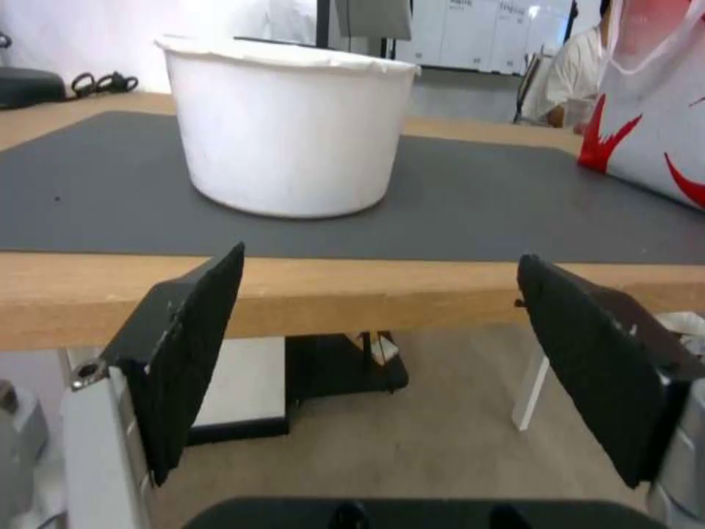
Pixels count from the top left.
What's the 3D distance the point at [611, 128] to the point at [40, 274]? A rough figure will do. Close to 0.65m.
What's the spatial distance between the point at [438, 87] and the point at [473, 338]? A rough figure will do. Straight line: 2.07m.
Find the depth of the point at [545, 487]. A rough figure will do. Close to 1.09m.
Measure how far the point at [1, 304] and the point at [107, 142] are from each other. A rough figure will do. Close to 0.27m.
